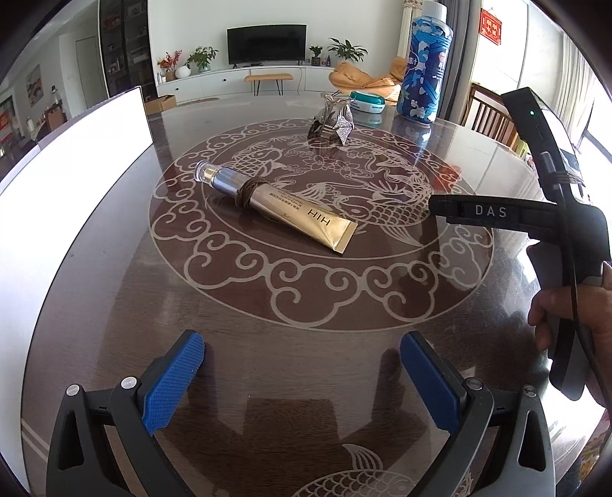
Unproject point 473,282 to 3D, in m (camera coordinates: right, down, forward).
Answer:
(0.132, 0.013, 0.144)

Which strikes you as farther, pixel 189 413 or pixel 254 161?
pixel 254 161

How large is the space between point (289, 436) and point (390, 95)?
6.215 ft

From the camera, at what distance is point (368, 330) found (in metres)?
0.122

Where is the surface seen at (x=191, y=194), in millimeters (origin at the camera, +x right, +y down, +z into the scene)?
(-99, -65, 191)

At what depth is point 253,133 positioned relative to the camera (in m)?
0.279

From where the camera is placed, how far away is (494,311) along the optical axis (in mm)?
128

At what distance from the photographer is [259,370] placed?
4.24 inches

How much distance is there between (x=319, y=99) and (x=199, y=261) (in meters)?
0.465

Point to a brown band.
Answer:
(248, 190)

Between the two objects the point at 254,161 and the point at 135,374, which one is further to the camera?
the point at 254,161

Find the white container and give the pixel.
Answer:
(65, 184)

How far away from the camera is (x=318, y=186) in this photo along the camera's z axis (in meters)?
0.200

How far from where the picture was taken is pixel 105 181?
19.4 cm

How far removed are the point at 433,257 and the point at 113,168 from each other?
0.352m

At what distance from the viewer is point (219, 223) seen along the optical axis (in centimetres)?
16.8

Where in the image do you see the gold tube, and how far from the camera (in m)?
(283,208), 0.160 m

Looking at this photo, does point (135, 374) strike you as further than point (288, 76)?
No

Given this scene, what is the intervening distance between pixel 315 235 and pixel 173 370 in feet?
0.383

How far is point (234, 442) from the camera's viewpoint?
0.276 ft

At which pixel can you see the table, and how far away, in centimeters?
[115, 291], 12.8 centimeters
